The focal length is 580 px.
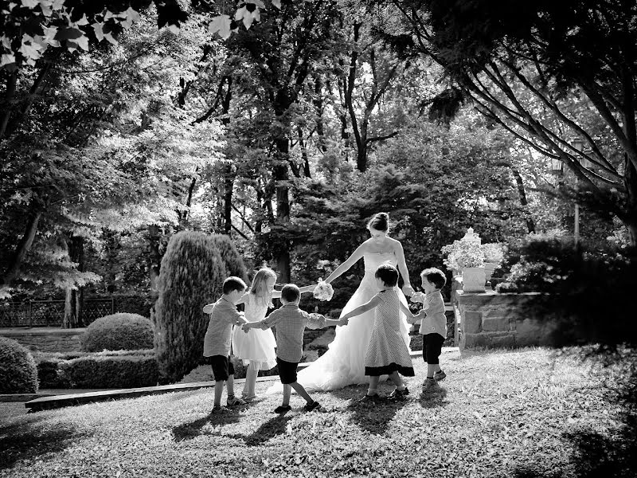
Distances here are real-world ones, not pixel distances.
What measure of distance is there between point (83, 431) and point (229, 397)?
5.30 ft

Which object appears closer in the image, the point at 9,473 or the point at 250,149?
the point at 9,473

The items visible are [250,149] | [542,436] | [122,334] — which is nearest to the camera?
[542,436]

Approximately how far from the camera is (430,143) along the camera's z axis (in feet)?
69.1

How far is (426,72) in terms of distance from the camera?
446 inches

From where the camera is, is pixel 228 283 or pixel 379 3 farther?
pixel 379 3

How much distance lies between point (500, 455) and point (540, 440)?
406 mm

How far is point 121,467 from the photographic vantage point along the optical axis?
4679 mm

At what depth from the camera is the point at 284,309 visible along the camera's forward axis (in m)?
6.05

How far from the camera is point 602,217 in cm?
269

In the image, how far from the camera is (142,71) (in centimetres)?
790

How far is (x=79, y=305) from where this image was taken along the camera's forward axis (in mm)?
21174

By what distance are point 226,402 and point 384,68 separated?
17201 mm

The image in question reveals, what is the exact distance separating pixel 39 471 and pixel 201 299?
8.20m

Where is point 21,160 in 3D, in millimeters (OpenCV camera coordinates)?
(-3557, -938, 6887)

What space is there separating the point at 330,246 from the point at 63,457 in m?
13.3

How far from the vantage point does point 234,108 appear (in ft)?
75.2

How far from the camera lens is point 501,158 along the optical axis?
808 inches

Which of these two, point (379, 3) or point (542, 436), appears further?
point (379, 3)

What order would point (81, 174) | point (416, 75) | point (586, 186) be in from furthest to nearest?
point (416, 75) > point (81, 174) > point (586, 186)

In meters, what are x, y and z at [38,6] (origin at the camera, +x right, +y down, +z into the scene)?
(-1.85, -1.54, 3.81)

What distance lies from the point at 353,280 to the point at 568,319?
1614 cm

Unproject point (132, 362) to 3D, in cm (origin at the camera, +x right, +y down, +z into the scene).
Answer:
(-412, 273, 1281)
